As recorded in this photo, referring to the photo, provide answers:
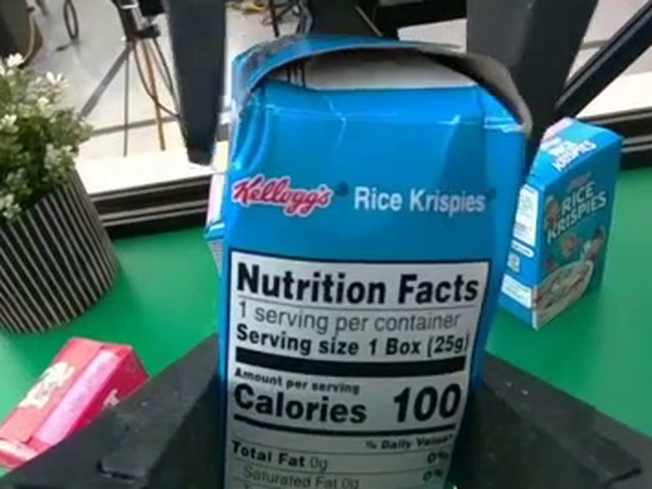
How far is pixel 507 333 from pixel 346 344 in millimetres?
365

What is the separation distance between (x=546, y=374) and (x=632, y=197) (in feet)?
0.685

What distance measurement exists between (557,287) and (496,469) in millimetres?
353

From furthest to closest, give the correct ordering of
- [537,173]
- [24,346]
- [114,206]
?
[114,206] → [24,346] → [537,173]

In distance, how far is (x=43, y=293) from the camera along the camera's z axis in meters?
0.482

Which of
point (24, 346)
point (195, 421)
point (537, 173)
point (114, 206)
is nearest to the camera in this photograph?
point (195, 421)

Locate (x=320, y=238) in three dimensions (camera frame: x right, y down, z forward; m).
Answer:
(-0.001, -0.001, 0.079)

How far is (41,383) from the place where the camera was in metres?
0.282

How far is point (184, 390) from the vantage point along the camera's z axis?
0.079 metres

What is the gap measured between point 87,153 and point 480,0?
9.534 feet

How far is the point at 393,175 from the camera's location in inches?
3.02

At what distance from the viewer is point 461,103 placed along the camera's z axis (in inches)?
3.11

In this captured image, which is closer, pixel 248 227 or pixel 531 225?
pixel 248 227

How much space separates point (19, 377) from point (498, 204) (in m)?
0.486

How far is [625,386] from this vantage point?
1.231 feet

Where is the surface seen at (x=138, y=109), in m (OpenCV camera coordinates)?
(-0.967, -0.693, 3.004)

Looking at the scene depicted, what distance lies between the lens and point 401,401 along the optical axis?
8.6 centimetres

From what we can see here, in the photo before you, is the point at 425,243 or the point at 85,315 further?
the point at 85,315

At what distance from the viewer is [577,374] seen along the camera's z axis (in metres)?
0.389

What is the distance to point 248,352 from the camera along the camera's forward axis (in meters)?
0.085

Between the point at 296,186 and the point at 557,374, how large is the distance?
0.359 meters

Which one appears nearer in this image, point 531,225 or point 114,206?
point 531,225

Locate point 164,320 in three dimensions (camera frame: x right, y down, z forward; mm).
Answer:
(-137, 64, 493)
